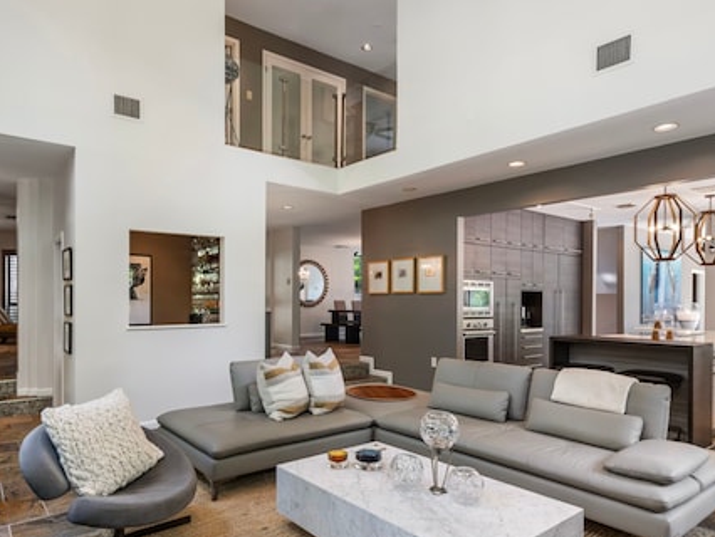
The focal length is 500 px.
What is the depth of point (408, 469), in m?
2.697
